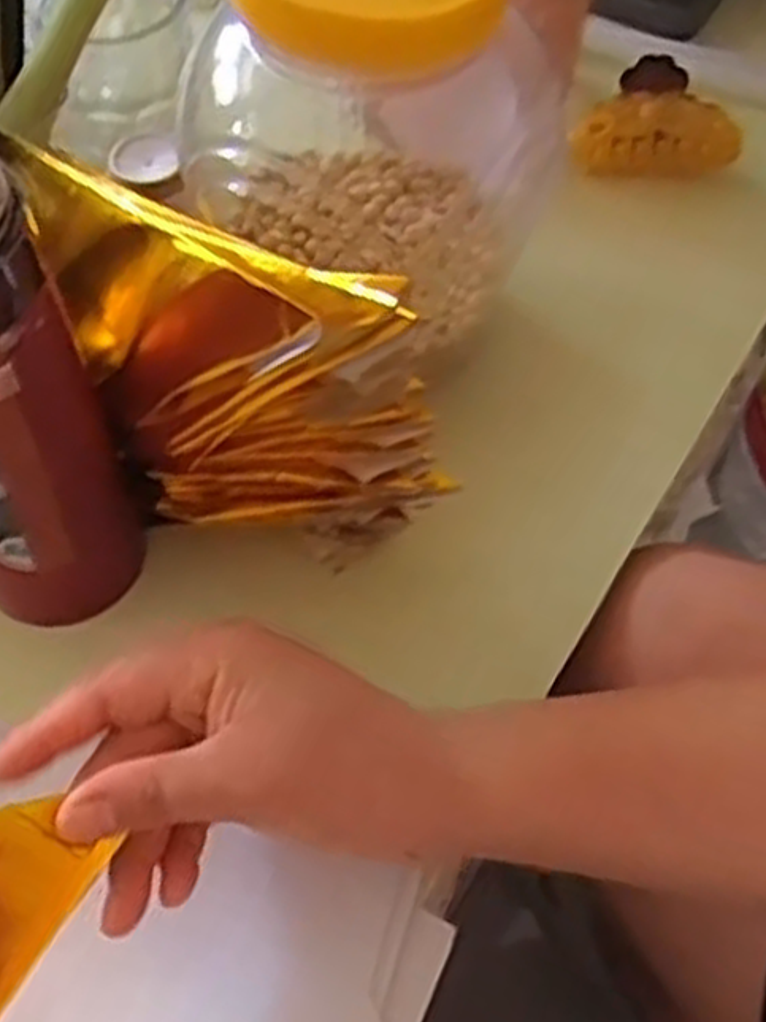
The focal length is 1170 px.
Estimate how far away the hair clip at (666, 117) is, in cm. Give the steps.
Edge pixels: (571, 137), (742, 137)
Physical size ≈ 8.8 cm
Size in pixels = 742 - 571 = 171 px
Depth = focal length * physical size / size in pixels = 1170 * 8.8 / 171 = 60.2 cm
